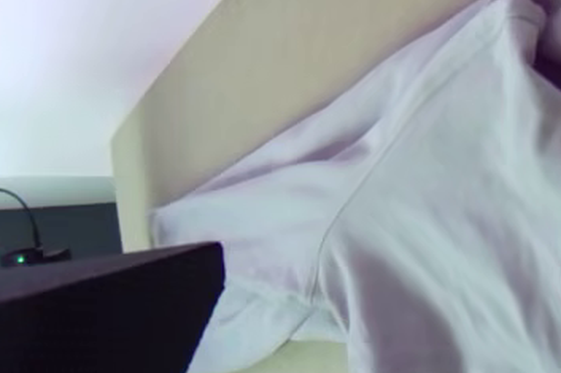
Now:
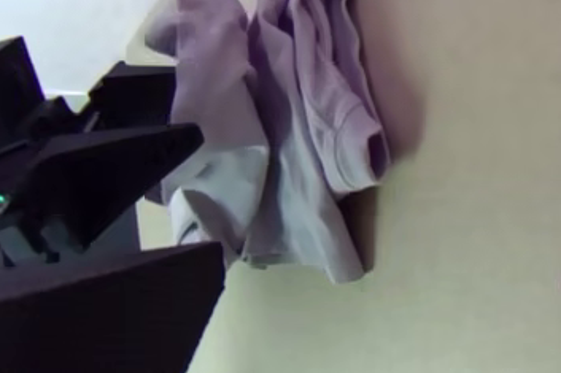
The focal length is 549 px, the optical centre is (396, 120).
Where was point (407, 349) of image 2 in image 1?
out of view
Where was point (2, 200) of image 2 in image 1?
hidden
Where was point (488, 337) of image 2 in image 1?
out of view
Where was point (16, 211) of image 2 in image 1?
out of view
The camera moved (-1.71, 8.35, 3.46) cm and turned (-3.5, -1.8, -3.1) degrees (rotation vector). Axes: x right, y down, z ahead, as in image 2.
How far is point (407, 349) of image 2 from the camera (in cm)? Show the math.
Same point in image 1: out of view, so can't triangulate
Depth ≈ 29.9 cm
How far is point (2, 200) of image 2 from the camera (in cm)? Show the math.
Same point in image 1: hidden, so can't triangulate
Depth ≈ 24.6 cm
